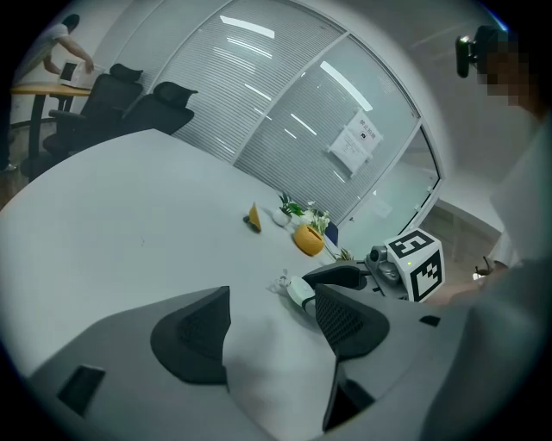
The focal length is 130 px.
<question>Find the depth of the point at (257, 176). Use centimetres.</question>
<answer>101.1 centimetres</answer>
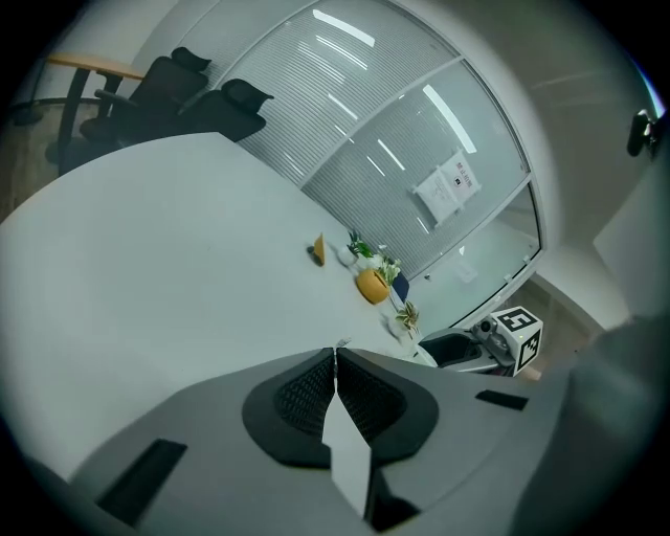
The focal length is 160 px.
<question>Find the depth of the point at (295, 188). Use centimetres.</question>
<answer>68.7 centimetres</answer>
